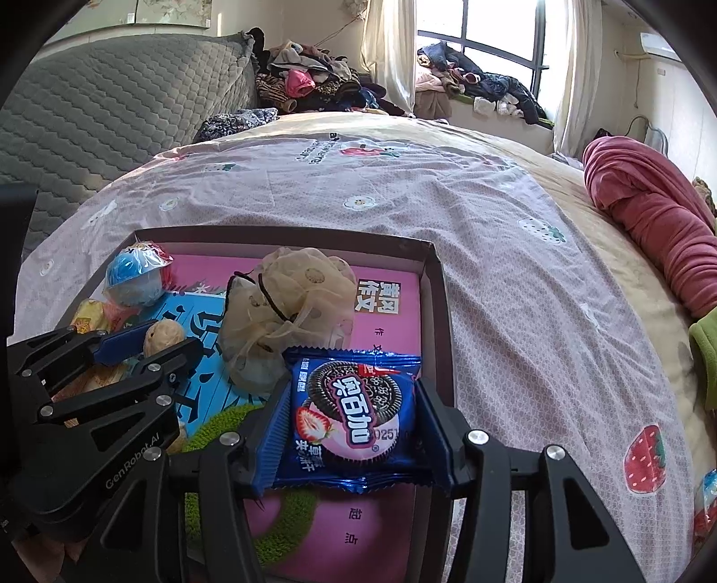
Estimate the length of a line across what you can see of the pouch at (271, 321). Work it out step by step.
True size ≈ 8.6 cm
Opposite edges: (222, 354), (352, 270)
Size in the image = √((352 - 222)² + (354 - 270)²) = 155 px
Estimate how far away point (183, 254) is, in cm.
22.9
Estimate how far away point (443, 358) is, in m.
0.14
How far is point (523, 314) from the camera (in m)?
0.19
